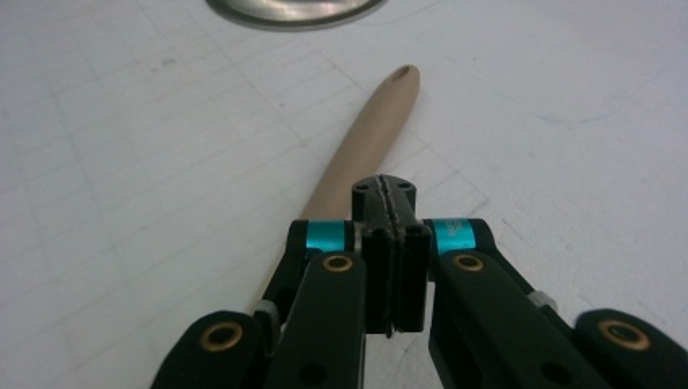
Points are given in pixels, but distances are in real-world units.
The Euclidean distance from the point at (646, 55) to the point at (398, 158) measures 0.179 metres.
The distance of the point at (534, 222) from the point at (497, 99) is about 0.078 metres.
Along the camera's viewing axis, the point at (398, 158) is 0.173 metres out.
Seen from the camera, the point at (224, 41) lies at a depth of 0.228 metres.
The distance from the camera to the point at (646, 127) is 0.183 metres.
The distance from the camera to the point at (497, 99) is 0.195 metres.
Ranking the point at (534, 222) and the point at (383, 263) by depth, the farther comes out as the point at (534, 222).
